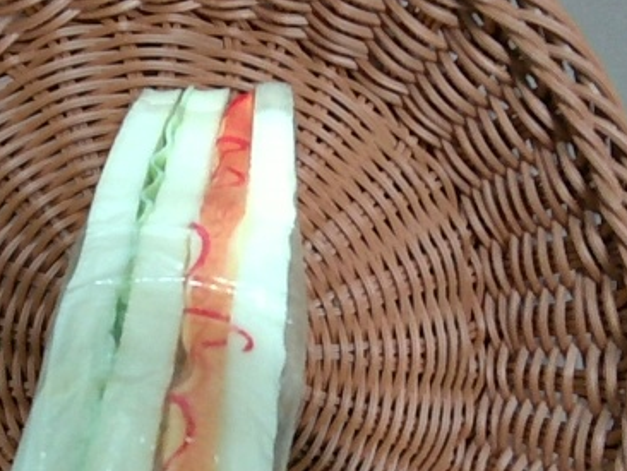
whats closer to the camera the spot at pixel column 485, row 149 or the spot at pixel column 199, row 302 spot at pixel column 199, row 302
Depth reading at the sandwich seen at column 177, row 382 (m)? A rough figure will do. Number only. 0.13
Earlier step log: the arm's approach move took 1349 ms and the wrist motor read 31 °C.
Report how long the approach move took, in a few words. 1349 ms
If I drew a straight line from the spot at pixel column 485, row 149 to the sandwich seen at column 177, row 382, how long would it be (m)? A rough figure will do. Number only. 0.13
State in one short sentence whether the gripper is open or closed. No gripper fingers are visible in the photo, so it can't be told whether it is open or closed.
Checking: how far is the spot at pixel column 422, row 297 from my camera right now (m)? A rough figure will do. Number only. 0.23
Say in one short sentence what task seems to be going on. A wrapped sandwich seems to be being placed into or picked up from a wicker basket.
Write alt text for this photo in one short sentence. A wrapped sandwich with green and orange-red fillings in a brown wicker basket.
